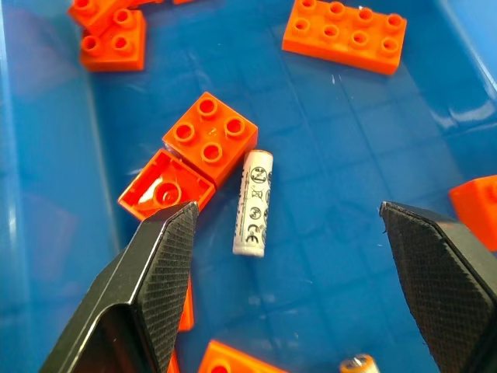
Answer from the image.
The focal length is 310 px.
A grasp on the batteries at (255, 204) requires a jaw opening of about 14 millimeters.
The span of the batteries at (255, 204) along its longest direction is 48 millimeters.
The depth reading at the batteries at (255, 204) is 136 millimeters.
